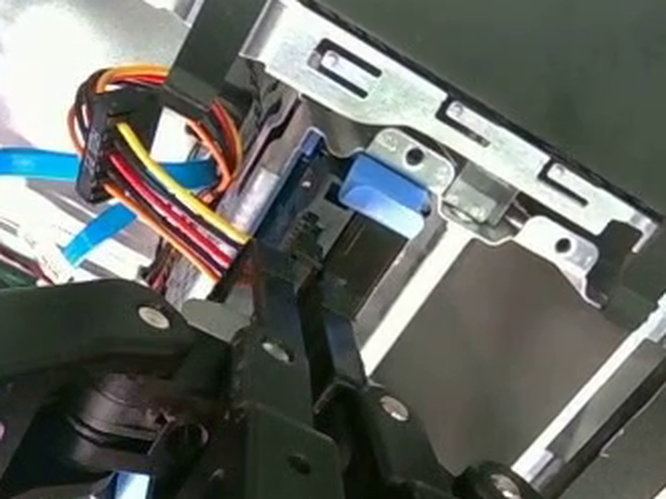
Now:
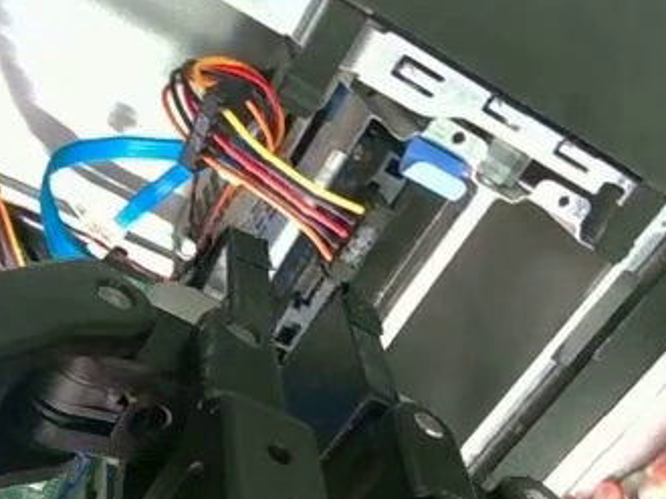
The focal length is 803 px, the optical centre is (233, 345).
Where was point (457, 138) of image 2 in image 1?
[412, 156]
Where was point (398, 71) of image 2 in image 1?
[318, 61]
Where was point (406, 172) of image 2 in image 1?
[347, 199]
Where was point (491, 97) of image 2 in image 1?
[447, 99]
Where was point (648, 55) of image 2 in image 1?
out of view
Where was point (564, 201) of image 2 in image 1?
[563, 244]
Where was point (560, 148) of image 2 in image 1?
[547, 172]
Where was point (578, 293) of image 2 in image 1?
[589, 369]
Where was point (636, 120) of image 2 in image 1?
[651, 135]
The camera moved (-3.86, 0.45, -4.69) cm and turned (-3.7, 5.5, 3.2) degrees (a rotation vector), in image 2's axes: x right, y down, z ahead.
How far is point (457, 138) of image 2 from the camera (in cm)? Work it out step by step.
In image 1: (412, 156)
Lens distortion: small
Without the rotation = (412, 156) rotated by (3.7, -5.5, -3.2) degrees = (323, 96)
Parallax in x = 323 - 457 = -134 px
Pixels from centre = 323 - 233 = 90 px
Depth = (focal length · move right - pixels from centre · move ahead) / parallax = (803 · (-3.86) - 90 · (-4.69)) / (-134) = (-3099.58 - (-422.1)) / (-134) = -2677.48 / (-134) = 20.0 cm
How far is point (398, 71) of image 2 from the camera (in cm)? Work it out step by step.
In image 1: (318, 61)
Lens distortion: small
Without the rotation = (318, 61) rotated by (3.7, -5.5, -3.2) degrees = (224, 0)
Parallax in x = 224 - 398 = -174 px
Pixels from centre = 224 - 233 = -9 px
Depth = (focal length · move right - pixels from centre · move ahead) / parallax = (803 · (-3.86) - (-9) · (-4.69)) / (-174) = (-3099.58 - 42.21) / (-174) = -3141.79 / (-174) = 18.1 cm
